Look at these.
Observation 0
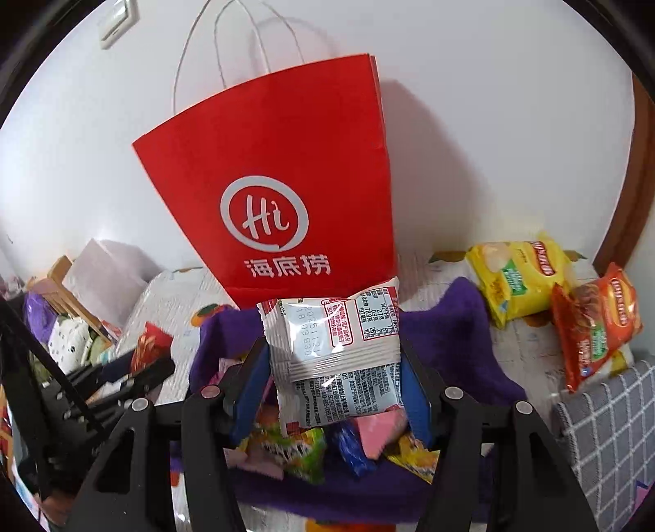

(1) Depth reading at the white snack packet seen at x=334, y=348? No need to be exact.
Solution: About 110 millimeters.
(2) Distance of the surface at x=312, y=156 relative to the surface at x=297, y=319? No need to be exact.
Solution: About 120 millimeters.
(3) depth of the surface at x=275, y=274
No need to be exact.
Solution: About 275 millimeters.
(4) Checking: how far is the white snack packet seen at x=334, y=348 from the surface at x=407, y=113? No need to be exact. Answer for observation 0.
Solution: About 264 millimeters.
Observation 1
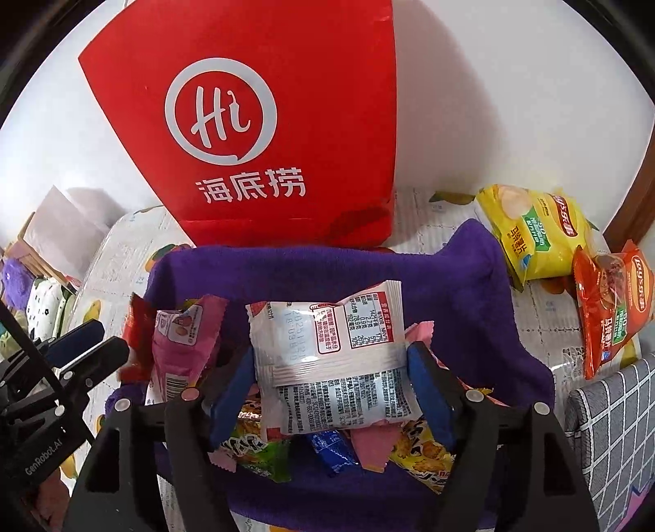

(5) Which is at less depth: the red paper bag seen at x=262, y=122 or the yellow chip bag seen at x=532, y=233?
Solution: The red paper bag.
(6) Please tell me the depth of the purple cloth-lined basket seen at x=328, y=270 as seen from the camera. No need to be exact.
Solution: About 209 millimeters.
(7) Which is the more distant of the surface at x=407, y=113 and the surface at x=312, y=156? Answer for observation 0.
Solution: The surface at x=407, y=113.
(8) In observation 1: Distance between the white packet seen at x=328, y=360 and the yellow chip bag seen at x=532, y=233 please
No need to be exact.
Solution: About 212 millimeters.
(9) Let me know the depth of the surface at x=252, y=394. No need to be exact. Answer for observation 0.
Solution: About 81 millimeters.
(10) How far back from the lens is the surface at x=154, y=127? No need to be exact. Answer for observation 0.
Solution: About 248 millimeters.
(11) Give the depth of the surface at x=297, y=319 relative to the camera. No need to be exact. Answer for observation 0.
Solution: About 119 millimeters.
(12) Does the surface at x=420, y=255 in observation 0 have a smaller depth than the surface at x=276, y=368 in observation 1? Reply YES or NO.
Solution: NO.
